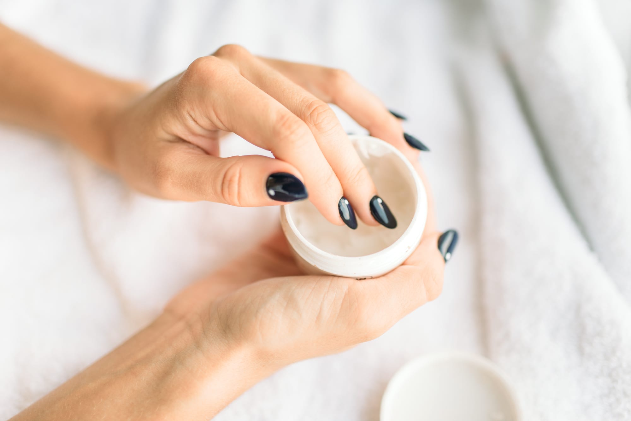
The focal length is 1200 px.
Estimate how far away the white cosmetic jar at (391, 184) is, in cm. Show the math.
Edge pixels: (411, 164), (305, 271)
Real size ≈ 6.7 cm
Size in the image = sqrt((411 - 305)^2 + (271 - 164)^2) = 151 px
Distance = focal length * real size / size in the image = 1200 * 6.7 / 151 = 53.2 cm
